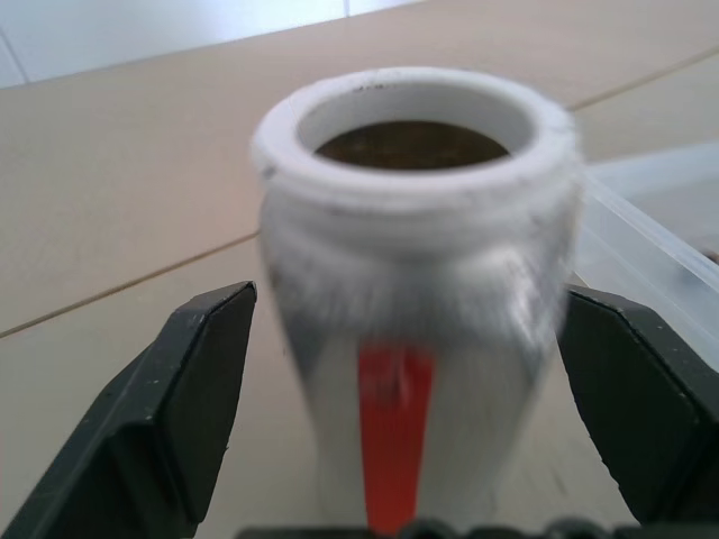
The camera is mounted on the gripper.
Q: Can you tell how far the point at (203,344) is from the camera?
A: 6.9 centimeters
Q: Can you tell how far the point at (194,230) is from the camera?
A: 22.9 centimeters
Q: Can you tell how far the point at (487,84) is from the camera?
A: 6.9 centimeters
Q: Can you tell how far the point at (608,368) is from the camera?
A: 7.6 centimeters
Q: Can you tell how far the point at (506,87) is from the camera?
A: 6.8 centimeters
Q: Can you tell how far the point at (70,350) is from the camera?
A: 17.0 centimeters
